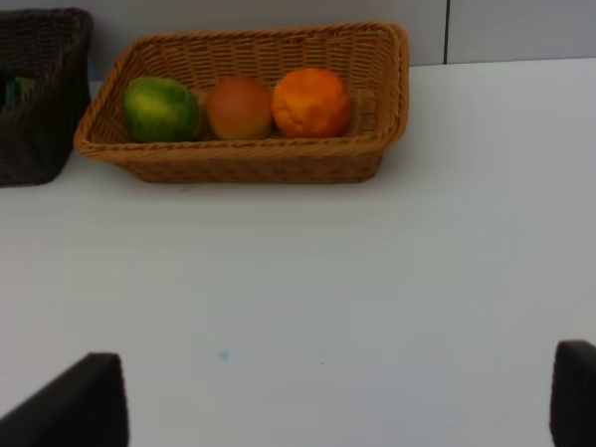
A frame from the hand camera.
In the gripper's forward direction, the gap from the tips to the tan basket at (x=250, y=161) measures 40 cm.
The lateral shift required before the jaws line up with the tan basket at (x=250, y=161) is 6 cm left.
